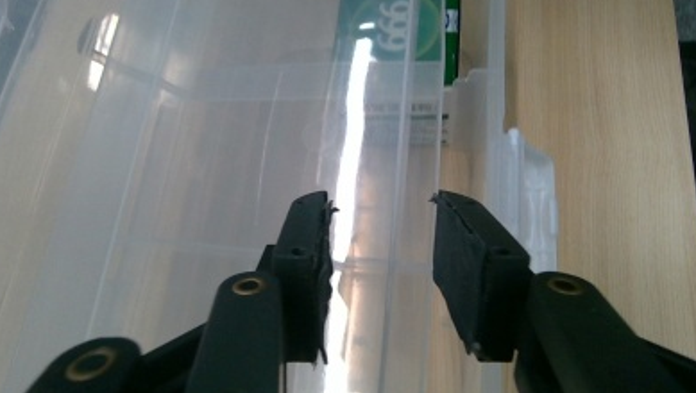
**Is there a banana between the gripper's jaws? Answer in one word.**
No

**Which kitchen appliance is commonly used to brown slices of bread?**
A toaster

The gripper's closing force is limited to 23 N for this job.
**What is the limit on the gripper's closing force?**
23 N

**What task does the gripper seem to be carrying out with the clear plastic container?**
Handling or opening it

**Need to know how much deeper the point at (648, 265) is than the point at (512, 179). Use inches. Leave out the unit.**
2.5

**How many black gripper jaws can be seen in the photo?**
Two

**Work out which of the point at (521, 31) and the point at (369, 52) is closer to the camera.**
point at (369, 52)

